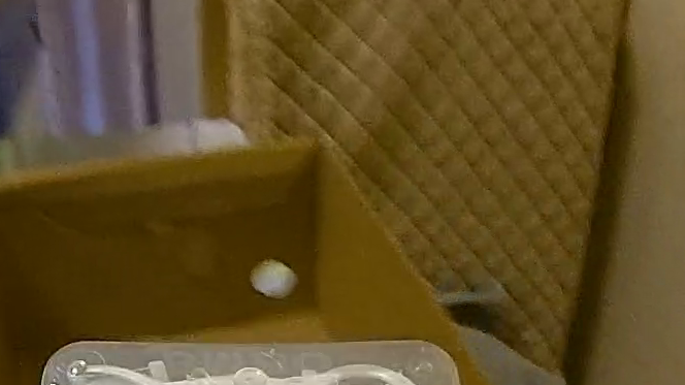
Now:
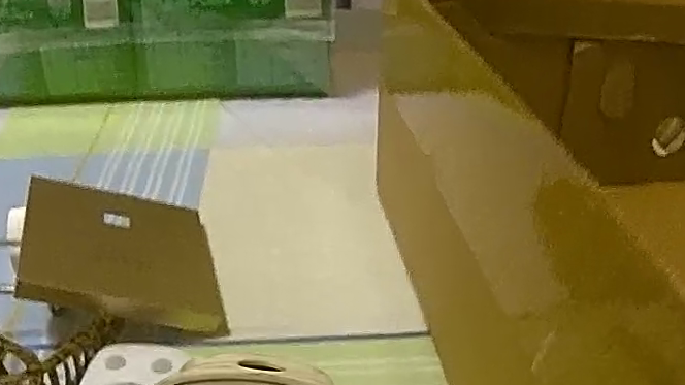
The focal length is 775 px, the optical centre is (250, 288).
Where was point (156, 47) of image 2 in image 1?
out of view
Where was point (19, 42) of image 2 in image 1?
out of view
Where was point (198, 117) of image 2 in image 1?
out of view
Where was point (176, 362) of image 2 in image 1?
out of view
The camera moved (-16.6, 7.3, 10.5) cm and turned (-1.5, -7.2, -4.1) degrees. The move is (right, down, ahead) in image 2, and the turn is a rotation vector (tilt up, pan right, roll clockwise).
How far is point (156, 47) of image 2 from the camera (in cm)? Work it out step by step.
In image 1: out of view, so can't triangulate
Depth: about 49.5 cm
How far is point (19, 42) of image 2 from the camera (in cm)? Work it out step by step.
In image 1: out of view, so can't triangulate
Depth: about 49.3 cm
